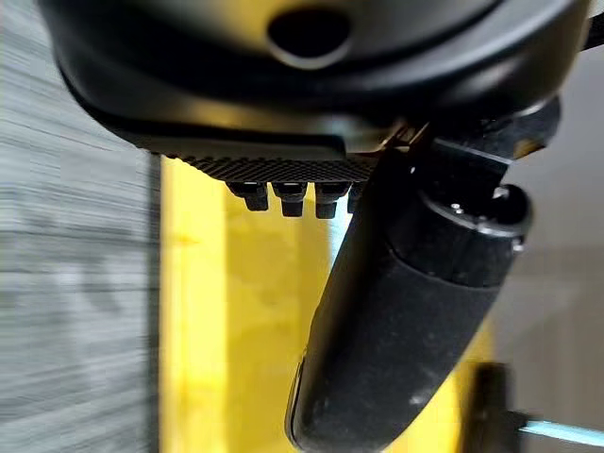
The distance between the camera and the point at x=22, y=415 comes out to 46.4 cm.
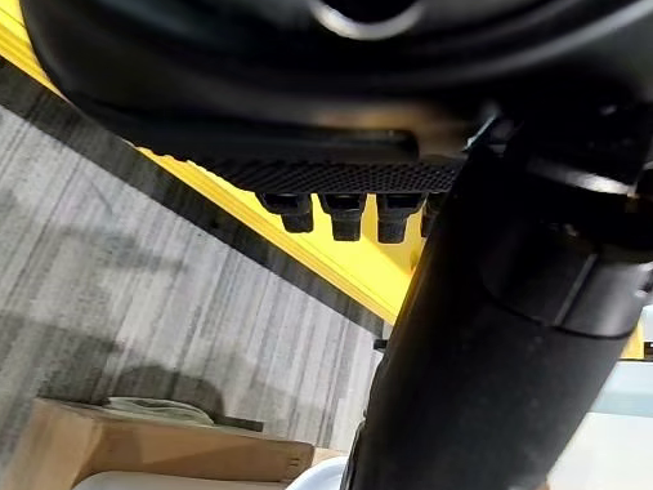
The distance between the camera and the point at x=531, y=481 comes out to 8.0 cm.
